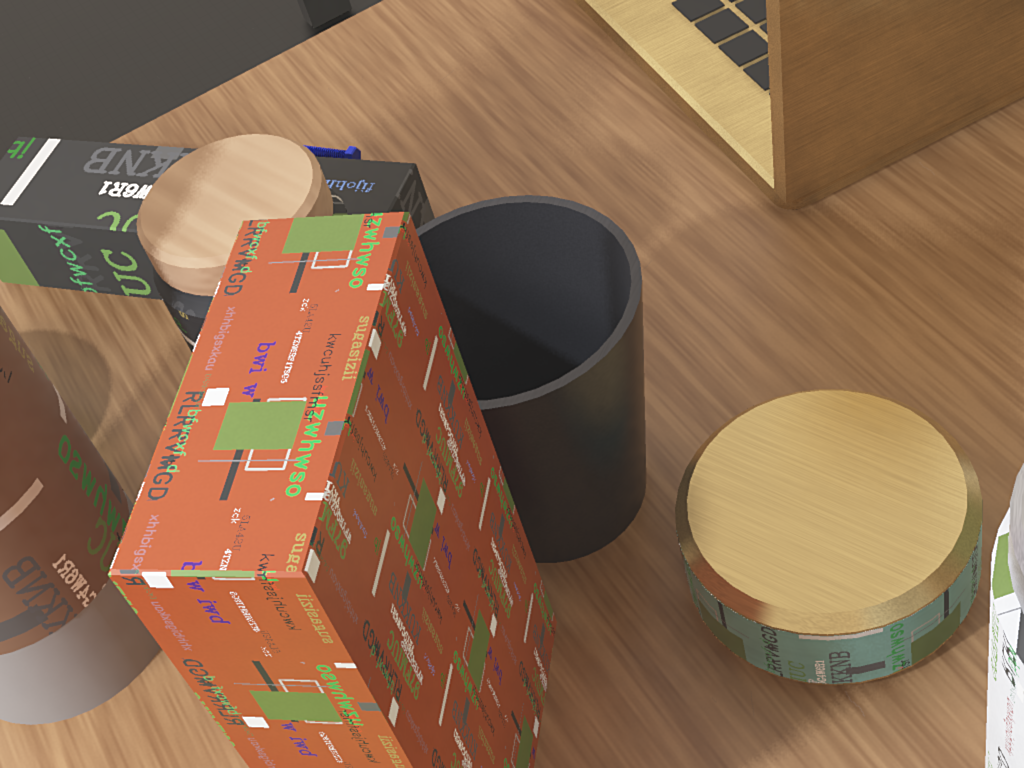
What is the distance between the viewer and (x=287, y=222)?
34.2 cm

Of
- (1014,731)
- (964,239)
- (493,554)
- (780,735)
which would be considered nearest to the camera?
(1014,731)

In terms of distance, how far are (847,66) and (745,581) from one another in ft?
0.622

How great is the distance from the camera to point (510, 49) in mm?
656

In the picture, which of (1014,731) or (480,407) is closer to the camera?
(1014,731)

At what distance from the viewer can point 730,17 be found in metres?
0.616

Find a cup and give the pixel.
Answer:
(535,329)

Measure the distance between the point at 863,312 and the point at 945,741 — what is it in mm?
160

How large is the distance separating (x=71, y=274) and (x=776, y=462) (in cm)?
30.6

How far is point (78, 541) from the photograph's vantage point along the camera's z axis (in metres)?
0.442

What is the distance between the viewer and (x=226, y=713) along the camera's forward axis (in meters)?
0.324

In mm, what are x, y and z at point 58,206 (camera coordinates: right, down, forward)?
(-174, -68, 586)

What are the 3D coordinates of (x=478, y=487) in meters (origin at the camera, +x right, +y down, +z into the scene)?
(-0.008, 0.026, 0.383)

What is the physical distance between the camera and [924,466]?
42.7 centimetres

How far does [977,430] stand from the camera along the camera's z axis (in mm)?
474

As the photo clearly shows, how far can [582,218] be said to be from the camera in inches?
17.50

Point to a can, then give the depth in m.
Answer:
(831, 535), 0.419 m

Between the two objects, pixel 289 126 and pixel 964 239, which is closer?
pixel 964 239

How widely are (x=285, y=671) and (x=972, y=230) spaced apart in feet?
1.059
